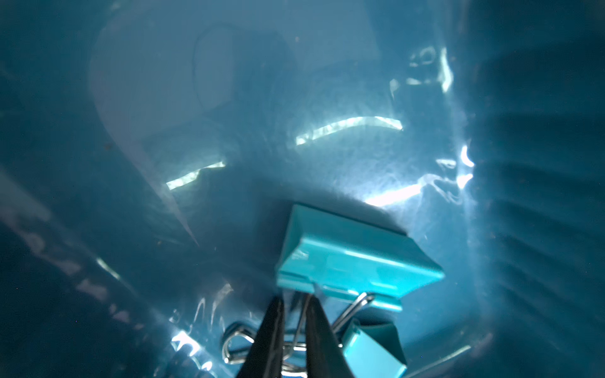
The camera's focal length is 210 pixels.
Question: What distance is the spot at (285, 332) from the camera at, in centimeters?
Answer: About 9.6 centimeters from the camera.

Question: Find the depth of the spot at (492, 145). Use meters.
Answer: That's 0.063 meters.

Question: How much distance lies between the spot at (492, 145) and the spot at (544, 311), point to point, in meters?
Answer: Estimated: 0.060 meters.

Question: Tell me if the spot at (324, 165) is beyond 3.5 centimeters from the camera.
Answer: yes

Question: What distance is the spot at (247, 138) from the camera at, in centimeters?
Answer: 6.1 centimeters, roughly.

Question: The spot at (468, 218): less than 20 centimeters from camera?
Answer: yes

